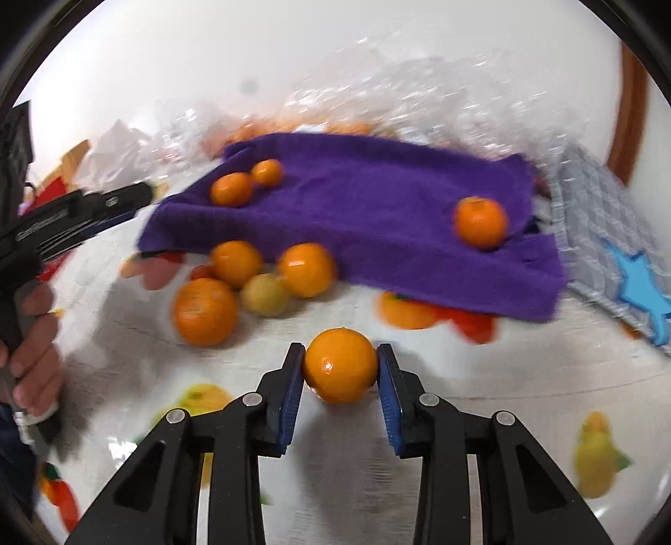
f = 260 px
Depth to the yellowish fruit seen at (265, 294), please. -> Around 14.4cm
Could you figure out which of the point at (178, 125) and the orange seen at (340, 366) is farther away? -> The point at (178, 125)
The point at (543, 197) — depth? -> Around 27.6cm
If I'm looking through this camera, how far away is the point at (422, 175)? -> Around 27.4cm
